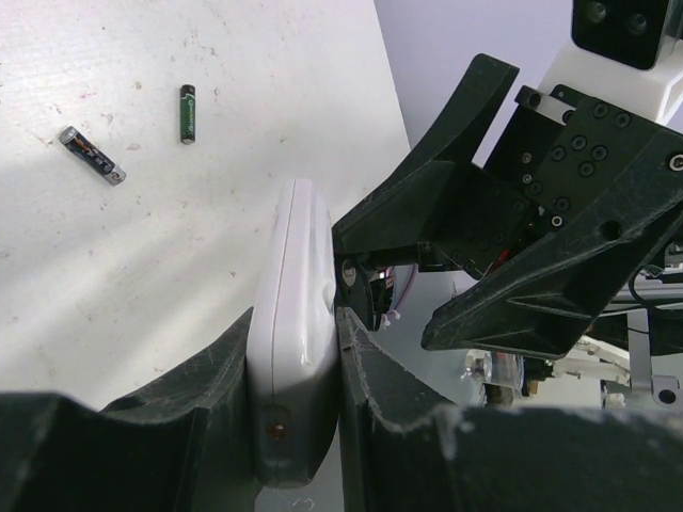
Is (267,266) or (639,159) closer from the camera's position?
(267,266)

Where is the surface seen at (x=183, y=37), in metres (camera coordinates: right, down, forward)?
(-0.122, -0.168, 0.350)

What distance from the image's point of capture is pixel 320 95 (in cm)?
52.4

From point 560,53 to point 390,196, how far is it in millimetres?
108

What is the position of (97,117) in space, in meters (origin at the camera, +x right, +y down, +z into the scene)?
(-0.153, -0.087, 0.283)

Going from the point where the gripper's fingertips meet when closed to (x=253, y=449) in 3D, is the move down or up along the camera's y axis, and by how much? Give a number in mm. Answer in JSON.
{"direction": "down", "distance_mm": 27}

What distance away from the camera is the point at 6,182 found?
0.234 m

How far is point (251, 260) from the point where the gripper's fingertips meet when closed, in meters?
0.260

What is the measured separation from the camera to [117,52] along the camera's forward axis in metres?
0.299

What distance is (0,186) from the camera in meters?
0.231

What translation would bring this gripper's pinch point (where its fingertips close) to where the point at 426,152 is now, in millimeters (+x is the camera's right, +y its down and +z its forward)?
(53, -68, 75)

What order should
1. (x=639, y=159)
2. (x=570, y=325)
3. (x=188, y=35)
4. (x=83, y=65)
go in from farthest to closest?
(x=188, y=35)
(x=83, y=65)
(x=570, y=325)
(x=639, y=159)

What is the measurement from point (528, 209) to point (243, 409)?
0.178 metres

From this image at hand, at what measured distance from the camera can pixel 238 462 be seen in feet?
0.302

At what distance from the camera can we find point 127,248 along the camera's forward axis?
0.965 ft

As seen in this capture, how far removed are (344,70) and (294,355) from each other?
1.773 ft

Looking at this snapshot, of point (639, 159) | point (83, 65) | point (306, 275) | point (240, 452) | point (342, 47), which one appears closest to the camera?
point (240, 452)

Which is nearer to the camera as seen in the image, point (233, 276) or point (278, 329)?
point (278, 329)

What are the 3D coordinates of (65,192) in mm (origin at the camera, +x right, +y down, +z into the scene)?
(-161, -37, 261)

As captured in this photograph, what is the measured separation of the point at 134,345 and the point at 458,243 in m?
0.211

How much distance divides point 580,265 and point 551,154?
54 mm

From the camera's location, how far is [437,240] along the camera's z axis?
0.259m

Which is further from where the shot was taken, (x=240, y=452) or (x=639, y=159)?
(x=639, y=159)

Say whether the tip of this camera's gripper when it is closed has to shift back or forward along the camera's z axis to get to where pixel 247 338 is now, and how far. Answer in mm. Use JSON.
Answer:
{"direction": "back", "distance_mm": 40}

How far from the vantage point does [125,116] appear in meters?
0.300

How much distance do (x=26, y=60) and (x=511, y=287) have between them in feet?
0.910

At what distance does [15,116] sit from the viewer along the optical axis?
0.788ft
